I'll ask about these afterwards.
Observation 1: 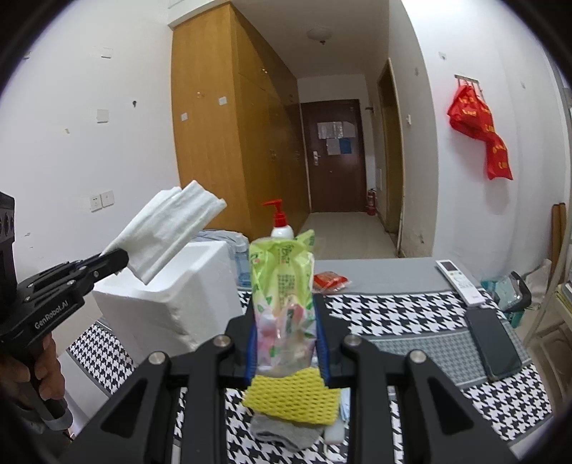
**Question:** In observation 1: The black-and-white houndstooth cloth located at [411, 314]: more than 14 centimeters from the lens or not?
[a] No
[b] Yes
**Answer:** [b] Yes

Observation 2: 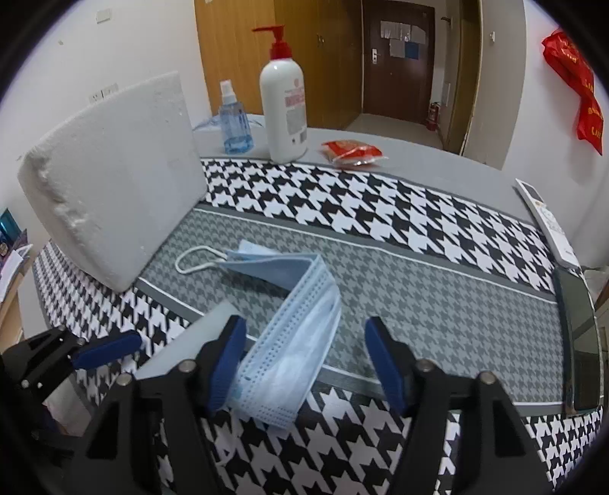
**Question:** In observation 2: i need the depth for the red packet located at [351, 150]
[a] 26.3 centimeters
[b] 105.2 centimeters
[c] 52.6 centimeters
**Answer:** [a] 26.3 centimeters

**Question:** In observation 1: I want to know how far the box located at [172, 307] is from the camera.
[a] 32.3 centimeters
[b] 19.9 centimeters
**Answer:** [b] 19.9 centimeters

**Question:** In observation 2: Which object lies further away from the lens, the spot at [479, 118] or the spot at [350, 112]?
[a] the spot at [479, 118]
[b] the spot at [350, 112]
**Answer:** [b] the spot at [350, 112]

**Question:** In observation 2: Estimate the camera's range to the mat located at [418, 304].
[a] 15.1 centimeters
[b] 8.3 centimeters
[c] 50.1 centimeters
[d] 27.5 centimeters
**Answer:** [a] 15.1 centimeters

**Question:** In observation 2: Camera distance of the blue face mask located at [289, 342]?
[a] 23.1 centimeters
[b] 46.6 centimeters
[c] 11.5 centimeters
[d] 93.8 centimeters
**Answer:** [c] 11.5 centimeters

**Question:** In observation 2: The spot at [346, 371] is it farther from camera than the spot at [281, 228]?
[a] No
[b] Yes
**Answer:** [a] No

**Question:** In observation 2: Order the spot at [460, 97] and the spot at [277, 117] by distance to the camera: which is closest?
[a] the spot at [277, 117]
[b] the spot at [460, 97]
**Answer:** [a] the spot at [277, 117]

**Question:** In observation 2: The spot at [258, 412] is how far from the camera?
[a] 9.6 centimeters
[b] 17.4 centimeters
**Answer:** [a] 9.6 centimeters

